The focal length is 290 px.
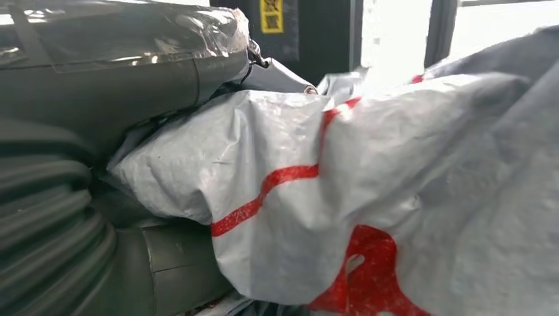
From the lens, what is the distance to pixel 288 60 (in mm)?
280

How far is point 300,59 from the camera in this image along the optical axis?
10.86 inches
